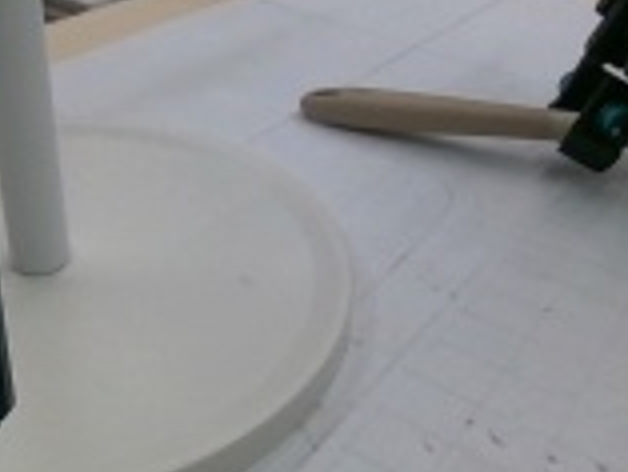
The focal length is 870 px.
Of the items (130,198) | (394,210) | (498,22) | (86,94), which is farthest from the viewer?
(498,22)

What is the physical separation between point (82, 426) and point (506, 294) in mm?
157

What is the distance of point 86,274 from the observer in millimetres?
287

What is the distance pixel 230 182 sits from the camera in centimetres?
34.4

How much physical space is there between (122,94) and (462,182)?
17.4 cm

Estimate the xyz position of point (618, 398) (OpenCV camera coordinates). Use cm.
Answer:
(9.5, 5.1, 27.2)

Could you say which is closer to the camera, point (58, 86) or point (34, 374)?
point (34, 374)

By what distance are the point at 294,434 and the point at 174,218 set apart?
10.5cm

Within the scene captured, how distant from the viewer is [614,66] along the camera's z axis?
385mm

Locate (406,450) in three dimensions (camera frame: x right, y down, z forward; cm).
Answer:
(2.6, 6.0, 24.8)

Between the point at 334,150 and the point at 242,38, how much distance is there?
0.144m

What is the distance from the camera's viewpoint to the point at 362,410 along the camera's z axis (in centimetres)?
26.0

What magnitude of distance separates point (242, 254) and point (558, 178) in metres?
0.165

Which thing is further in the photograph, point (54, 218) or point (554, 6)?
point (554, 6)

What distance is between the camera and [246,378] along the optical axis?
252 mm

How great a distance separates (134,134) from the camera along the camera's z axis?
0.372 meters

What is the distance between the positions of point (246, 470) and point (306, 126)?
0.703ft

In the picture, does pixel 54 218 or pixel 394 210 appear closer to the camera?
pixel 54 218

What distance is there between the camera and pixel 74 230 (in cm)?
30.9

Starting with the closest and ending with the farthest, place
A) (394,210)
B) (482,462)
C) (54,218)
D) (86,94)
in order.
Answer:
(482,462) → (54,218) → (394,210) → (86,94)

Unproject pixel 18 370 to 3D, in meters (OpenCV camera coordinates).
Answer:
(-0.083, 0.038, 0.247)

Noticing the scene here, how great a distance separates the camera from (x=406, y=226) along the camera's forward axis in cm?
34.8

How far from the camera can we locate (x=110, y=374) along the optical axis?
24.9cm
